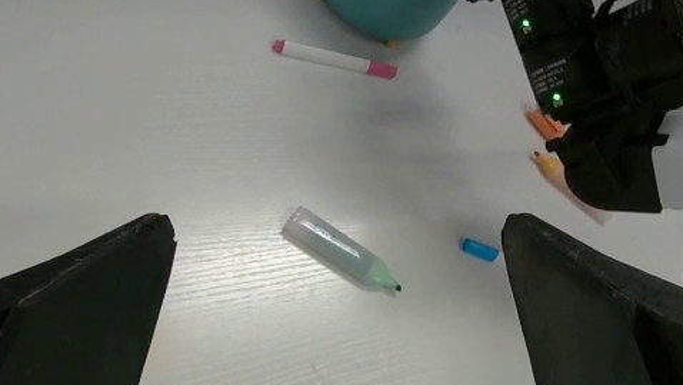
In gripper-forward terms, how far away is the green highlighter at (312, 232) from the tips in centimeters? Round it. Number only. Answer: 14
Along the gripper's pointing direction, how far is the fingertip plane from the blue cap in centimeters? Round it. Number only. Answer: 16
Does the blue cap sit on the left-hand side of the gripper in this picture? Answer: no
